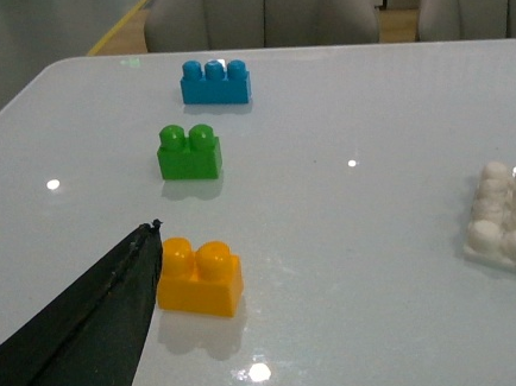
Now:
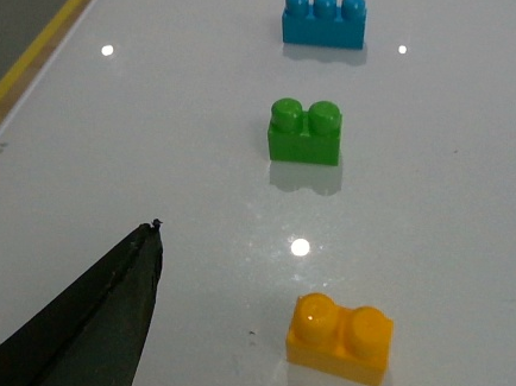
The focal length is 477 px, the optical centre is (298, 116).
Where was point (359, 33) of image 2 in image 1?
[243, 89]
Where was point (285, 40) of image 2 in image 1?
[186, 102]
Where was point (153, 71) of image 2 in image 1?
[72, 132]
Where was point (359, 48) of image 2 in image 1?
[246, 102]
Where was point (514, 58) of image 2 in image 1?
[370, 100]
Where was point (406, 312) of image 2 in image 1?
[263, 268]
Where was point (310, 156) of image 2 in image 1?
[195, 171]
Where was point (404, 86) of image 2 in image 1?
[280, 124]
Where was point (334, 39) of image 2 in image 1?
[225, 97]
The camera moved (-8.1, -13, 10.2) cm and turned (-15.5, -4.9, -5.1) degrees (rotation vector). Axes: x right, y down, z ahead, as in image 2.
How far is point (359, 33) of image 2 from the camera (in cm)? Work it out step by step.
Same point in image 1: (243, 89)
Lens distortion: small
With the camera's turn undone = (243, 89) rotated by (15.5, 4.9, 5.1) degrees = (291, -48)
Shift in y = -48 - 33 = -81 px
Pixels from centre = -48 - 116 = -164 px
Depth = (focal length · move down - pixels from centre · move ahead) / shift = (477 · (-13) - (-164) · 10.2) / (-81) = (-6201 - (-1672.8)) / (-81) = -4528.2 / (-81) = 55.9 cm
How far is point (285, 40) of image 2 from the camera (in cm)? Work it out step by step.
Same point in image 1: (186, 102)
Lens distortion: small
With the camera's turn undone = (186, 102) rotated by (15.5, 4.9, 5.1) degrees = (232, -39)
Shift in y = -39 - 40 = -79 px
Pixels from centre = -39 - 116 = -155 px
Depth = (focal length · move down - pixels from centre · move ahead) / shift = (477 · (-13) - (-155) · 10.2) / (-79) = (-6201 - (-1581)) / (-79) = -4620 / (-79) = 58.5 cm
